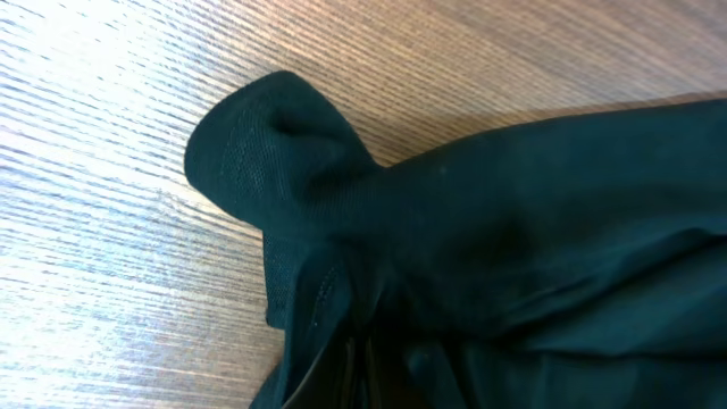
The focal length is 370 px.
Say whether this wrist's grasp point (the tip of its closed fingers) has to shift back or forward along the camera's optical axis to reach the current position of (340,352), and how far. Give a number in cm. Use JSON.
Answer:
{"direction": "back", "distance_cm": 2.2}

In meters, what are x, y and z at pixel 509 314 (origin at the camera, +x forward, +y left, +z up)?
(0.162, -0.064, -0.048)

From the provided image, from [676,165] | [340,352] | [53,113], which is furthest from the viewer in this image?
[676,165]

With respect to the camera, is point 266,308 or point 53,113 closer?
point 53,113

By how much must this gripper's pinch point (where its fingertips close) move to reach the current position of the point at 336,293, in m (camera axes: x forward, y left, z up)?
(0.041, 0.009, 0.001)

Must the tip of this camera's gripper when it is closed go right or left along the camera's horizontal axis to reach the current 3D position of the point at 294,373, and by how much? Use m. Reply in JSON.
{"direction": "left", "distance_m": 0.025}

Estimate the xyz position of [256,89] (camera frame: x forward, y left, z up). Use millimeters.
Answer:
(119, 35, 37)

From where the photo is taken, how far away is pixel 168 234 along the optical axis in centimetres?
12.5

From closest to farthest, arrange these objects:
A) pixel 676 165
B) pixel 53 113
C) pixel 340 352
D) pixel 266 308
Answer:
1. pixel 340 352
2. pixel 53 113
3. pixel 266 308
4. pixel 676 165

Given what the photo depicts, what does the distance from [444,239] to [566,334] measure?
81 mm

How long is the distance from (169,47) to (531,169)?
0.138 m

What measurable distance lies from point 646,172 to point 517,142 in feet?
0.226

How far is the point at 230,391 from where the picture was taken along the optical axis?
0.143 metres

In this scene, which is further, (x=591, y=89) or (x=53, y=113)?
(x=591, y=89)

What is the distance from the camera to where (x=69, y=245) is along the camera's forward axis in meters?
0.119

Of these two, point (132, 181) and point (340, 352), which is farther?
point (132, 181)

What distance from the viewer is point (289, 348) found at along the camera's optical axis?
0.446 feet

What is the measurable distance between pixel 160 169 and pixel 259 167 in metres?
0.033

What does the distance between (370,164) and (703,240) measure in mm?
171

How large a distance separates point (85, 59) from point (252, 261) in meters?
0.081

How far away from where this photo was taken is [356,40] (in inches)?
4.95

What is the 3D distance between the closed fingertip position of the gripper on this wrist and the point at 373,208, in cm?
5.1

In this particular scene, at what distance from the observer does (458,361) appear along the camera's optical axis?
16.1 cm

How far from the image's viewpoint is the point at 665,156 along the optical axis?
16.4cm

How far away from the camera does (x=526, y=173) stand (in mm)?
150

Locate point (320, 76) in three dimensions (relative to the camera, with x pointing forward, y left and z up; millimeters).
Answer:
(126, 15, 44)

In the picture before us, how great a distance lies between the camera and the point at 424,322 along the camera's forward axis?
0.156 m
